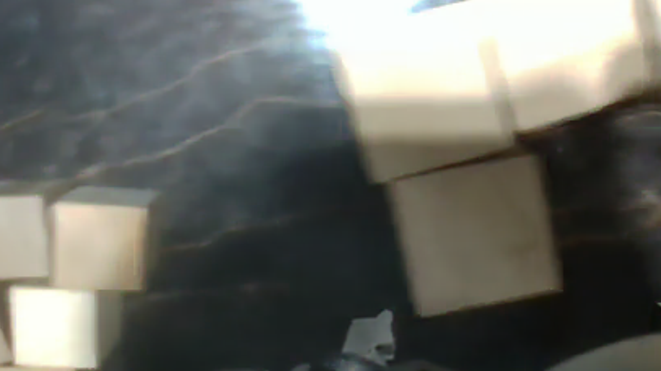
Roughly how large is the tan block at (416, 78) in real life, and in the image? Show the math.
Physical size ≈ 4.8 cm
Endpoints: (402, 24), (440, 167)
Apparent size = √((440 − 402)² + (167 − 24)²) = 148 px
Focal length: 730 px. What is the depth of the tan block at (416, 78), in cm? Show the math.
Depth = focal length × physical size / apparent size = 730 × 4.8 / 148 = 23.7 cm
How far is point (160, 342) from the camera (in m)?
0.294
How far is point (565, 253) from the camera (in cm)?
30.2
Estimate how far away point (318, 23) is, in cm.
28.0
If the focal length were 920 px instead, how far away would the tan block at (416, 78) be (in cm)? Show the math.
Depth = focal length × physical size / apparent size = 920 × 4.8 / 148 = 29.8 cm
